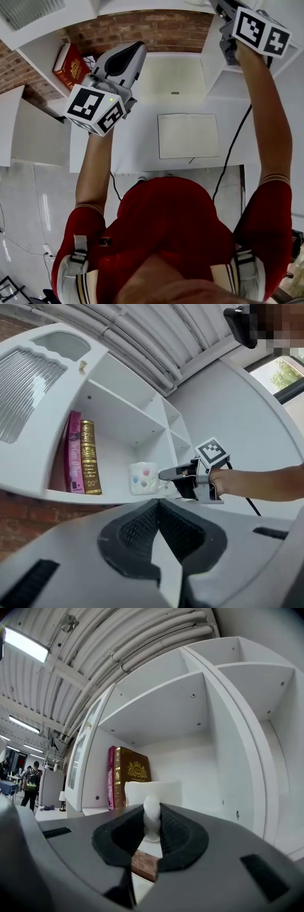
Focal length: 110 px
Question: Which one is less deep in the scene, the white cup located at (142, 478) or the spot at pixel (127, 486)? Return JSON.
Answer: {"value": "white cup located at (142, 478)"}

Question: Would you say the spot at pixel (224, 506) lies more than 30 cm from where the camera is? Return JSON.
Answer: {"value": true}

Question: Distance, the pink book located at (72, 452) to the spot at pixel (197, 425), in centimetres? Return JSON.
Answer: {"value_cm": 112.5}

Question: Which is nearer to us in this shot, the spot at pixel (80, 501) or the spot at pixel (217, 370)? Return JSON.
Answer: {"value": "spot at pixel (80, 501)"}

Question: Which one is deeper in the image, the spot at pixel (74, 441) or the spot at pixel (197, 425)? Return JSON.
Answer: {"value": "spot at pixel (197, 425)"}

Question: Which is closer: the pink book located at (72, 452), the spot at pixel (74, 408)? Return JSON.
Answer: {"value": "pink book located at (72, 452)"}

